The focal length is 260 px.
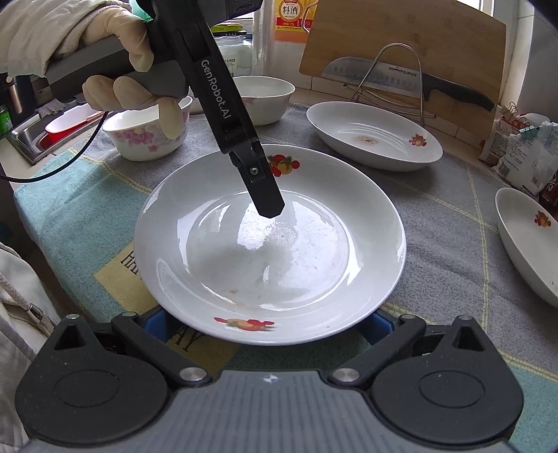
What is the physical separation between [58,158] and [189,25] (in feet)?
1.21

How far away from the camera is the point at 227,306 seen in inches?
5.29

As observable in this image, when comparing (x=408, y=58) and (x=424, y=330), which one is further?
(x=408, y=58)

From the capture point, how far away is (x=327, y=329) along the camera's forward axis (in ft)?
0.34

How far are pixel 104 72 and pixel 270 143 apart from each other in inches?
8.31

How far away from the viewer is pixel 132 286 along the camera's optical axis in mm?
160

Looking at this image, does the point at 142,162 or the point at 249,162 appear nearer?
the point at 249,162

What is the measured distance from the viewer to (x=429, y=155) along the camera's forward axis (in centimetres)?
26.8

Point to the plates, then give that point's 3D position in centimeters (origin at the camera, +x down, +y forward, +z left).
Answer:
(269, 244), at (0.4, 16.5, 0.2)

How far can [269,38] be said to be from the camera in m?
0.41

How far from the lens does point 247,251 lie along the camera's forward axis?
0.16 m

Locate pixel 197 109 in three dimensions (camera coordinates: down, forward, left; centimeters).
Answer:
(-20.1, 36.0, 11.6)

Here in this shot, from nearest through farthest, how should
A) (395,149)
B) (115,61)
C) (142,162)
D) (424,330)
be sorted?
(424,330) < (115,61) < (142,162) < (395,149)

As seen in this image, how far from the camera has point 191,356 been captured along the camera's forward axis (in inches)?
5.05

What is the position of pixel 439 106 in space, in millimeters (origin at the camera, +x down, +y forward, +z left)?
(-211, 313, -268)

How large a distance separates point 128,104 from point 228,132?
0.304 feet

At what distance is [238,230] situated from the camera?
0.562 ft

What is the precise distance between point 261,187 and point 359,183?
85 millimetres
